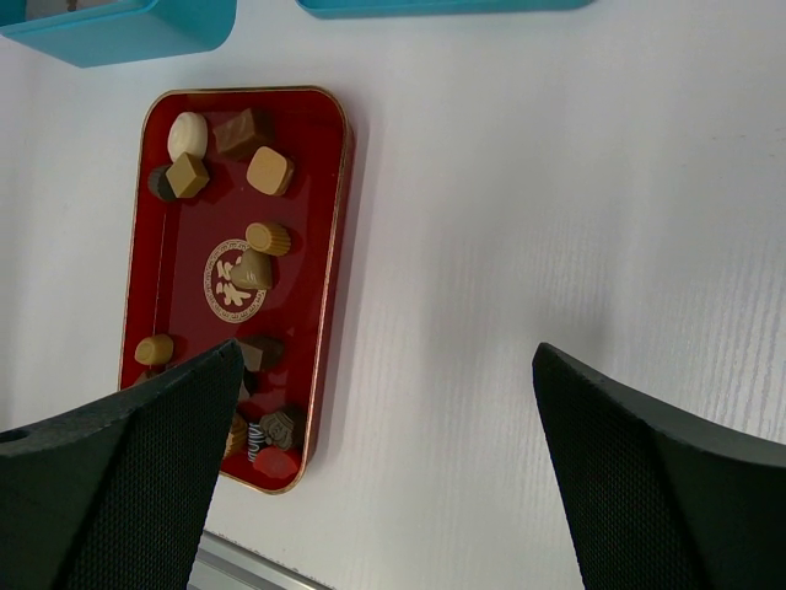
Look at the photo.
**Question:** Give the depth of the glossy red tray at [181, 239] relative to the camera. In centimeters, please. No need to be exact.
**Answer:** The glossy red tray at [181, 239] is at a depth of 34 cm.

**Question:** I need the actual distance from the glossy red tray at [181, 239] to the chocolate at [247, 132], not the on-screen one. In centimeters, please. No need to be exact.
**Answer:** The distance of the glossy red tray at [181, 239] from the chocolate at [247, 132] is about 10 cm.

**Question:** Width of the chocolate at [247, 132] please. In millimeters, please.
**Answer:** Measured across, the chocolate at [247, 132] comes to 24 mm.

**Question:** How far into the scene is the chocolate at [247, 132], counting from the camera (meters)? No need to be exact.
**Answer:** The chocolate at [247, 132] sits 0.29 m from the camera.

